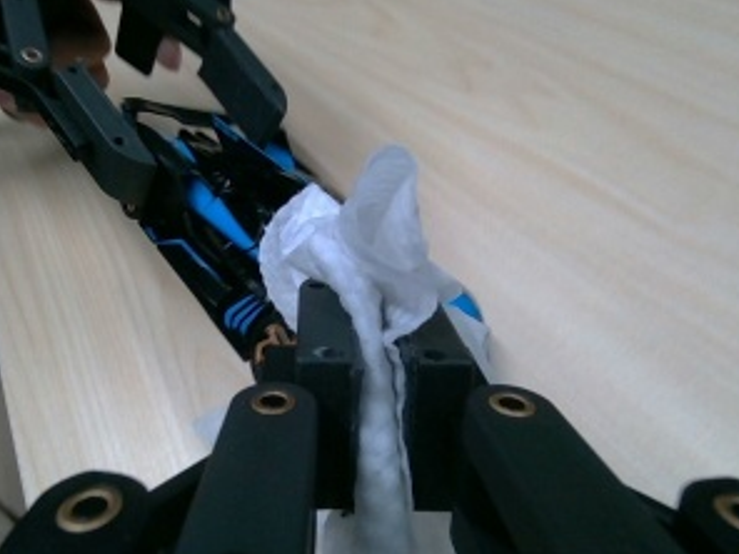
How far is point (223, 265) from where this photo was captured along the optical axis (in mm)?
172

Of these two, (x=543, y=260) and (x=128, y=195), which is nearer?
(x=128, y=195)

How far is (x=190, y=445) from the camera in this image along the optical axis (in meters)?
0.163

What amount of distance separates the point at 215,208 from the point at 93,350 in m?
0.074

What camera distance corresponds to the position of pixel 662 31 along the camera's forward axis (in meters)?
0.277

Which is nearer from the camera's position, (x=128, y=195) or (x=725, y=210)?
(x=128, y=195)

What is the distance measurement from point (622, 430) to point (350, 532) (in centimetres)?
10.2

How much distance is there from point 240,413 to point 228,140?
0.163m

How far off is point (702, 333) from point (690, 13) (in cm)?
19.3

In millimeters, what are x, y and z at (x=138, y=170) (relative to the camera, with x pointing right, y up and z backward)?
(-67, 31, -152)

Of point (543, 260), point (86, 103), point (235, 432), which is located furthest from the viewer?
point (543, 260)

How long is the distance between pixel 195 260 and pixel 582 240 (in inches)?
5.26

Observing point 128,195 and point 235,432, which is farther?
point 128,195

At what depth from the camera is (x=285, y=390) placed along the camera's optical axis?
71 mm

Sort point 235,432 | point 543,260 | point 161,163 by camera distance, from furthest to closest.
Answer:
point 543,260
point 161,163
point 235,432

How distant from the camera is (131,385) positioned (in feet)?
0.587

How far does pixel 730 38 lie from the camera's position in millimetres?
266

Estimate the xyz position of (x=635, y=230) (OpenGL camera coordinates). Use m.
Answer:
(0.091, 0.016, -0.199)

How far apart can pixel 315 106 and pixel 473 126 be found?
0.262 feet

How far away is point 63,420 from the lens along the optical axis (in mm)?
172

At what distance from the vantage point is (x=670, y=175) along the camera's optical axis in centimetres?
21.4

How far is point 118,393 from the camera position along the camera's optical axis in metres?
0.177

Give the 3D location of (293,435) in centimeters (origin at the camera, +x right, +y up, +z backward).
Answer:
(-0.9, -1.8, -6.2)
